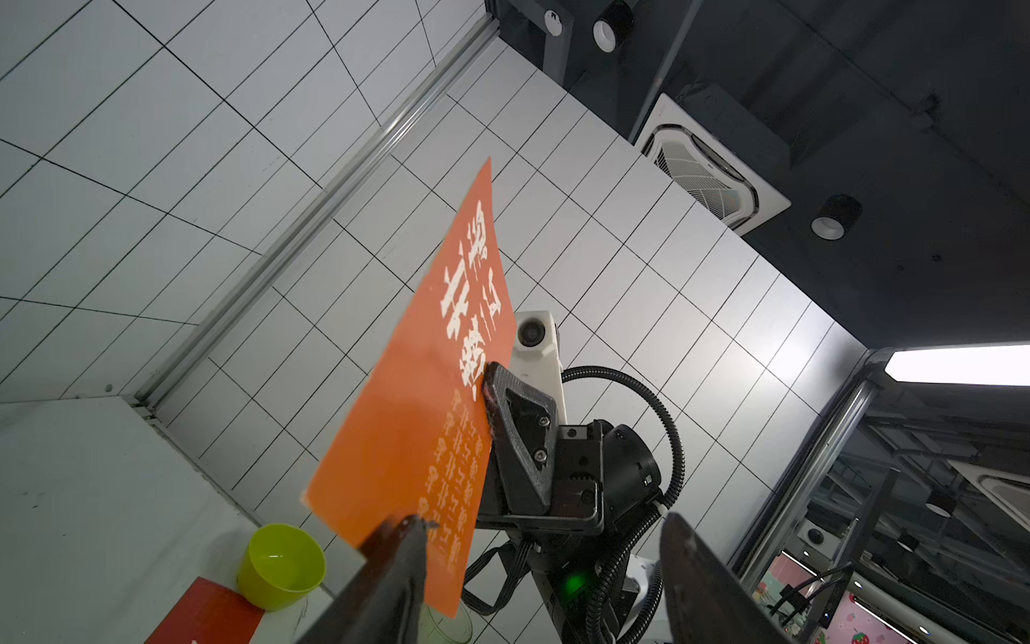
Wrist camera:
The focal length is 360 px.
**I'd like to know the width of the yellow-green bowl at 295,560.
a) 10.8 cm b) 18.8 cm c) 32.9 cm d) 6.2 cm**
a

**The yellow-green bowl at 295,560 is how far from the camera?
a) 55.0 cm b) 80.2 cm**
a

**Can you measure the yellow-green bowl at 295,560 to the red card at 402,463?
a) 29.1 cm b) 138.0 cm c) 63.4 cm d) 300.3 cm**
c

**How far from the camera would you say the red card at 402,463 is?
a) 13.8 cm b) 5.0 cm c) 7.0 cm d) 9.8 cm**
d

